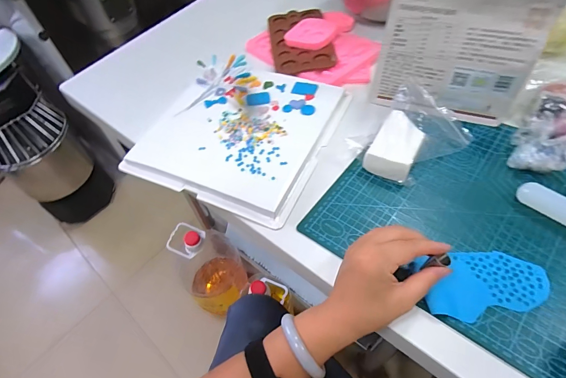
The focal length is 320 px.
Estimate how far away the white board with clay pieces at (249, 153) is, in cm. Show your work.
Opposite edges: (141, 137), (299, 197)
Real span ≈ 25.7 cm
Span in the image = √((299 - 141)² + (197 - 137)²) = 169 px
Depth = focal length × real span / span in the image = 320 × 25.7 / 169 = 48.7 cm
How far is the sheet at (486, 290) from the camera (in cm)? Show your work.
Opposite edges: (425, 295), (550, 293)
Real span ≈ 12.7 cm
Span in the image = √((550 - 425)² + (295 - 293)²) = 125 px
Depth = focal length × real span / span in the image = 320 × 12.7 / 125 = 32.5 cm
